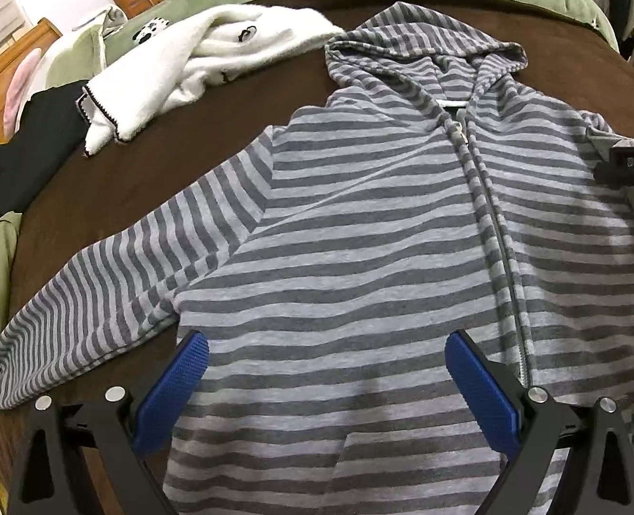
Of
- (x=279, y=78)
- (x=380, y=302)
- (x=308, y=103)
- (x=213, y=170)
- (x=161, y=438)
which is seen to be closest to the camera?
(x=161, y=438)

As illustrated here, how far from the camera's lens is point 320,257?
0.195 meters

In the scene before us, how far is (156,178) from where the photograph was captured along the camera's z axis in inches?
12.10

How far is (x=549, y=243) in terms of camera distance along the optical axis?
15.9cm

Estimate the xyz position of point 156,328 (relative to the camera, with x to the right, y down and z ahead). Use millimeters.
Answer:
(-123, 55, 197)

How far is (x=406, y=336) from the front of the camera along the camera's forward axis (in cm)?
15.5

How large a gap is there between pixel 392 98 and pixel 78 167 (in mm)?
552

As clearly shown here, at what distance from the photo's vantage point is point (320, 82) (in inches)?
12.89

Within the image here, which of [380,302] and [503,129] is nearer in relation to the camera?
[380,302]

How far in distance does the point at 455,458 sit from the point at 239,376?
0.129 m

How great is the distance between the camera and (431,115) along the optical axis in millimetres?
243

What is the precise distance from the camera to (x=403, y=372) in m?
0.146

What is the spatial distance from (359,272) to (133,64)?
1.780 ft

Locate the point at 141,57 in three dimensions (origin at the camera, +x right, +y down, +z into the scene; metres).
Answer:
(-0.318, -0.355, 0.367)

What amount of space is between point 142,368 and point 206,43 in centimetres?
44.5

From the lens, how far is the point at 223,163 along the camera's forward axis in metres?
0.272

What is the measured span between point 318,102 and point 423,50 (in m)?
0.164

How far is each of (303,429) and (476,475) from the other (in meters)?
0.099

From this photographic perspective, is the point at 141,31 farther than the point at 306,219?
Yes

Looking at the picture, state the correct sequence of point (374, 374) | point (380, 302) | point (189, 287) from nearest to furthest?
point (374, 374), point (380, 302), point (189, 287)

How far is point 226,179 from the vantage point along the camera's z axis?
0.257m

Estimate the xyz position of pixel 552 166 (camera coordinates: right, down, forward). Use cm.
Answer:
(20.7, -7.9, 18.9)
